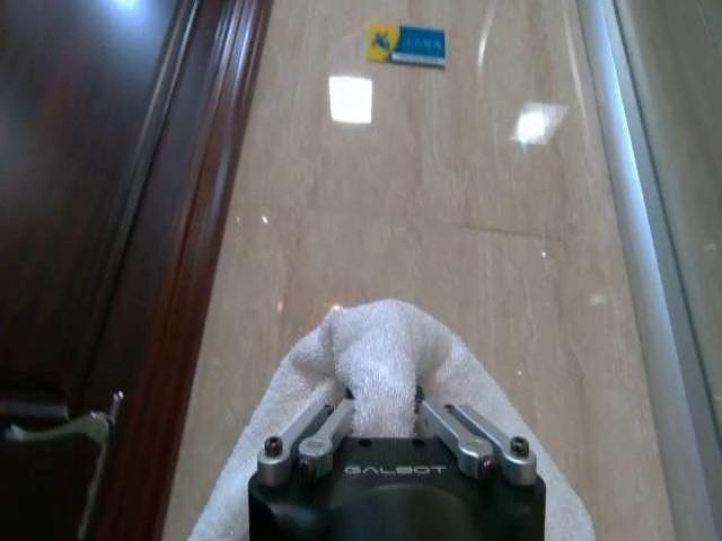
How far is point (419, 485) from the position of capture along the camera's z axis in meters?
0.123

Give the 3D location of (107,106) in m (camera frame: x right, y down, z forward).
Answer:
(-0.433, -0.215, 0.618)

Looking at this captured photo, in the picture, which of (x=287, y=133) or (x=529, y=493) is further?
(x=287, y=133)

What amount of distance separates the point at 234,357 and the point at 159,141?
0.359 metres

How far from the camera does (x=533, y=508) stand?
11.9 centimetres

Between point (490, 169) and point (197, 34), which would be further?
point (197, 34)

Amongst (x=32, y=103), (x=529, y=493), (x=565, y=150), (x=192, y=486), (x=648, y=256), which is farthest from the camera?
(x=32, y=103)

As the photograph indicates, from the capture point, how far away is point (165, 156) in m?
0.597

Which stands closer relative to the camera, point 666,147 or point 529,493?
point 529,493

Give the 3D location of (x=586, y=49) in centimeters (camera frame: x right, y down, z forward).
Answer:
(36.3, -27.9, 59.9)

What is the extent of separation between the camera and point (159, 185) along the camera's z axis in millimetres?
579

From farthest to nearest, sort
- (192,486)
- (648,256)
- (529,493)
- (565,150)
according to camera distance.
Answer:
(565,150) → (648,256) → (192,486) → (529,493)

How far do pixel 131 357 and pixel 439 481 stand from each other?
49.7cm

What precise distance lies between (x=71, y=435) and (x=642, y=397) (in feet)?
2.180

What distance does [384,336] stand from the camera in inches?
8.05

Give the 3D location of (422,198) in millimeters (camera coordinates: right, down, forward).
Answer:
(78, -78, 494)

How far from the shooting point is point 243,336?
0.424 metres

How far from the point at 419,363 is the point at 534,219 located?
35.8 cm

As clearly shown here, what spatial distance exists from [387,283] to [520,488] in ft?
1.083

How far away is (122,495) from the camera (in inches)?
13.54

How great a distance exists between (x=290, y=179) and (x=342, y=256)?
11.3cm

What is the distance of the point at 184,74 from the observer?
653mm

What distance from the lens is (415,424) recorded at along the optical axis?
17.8 centimetres
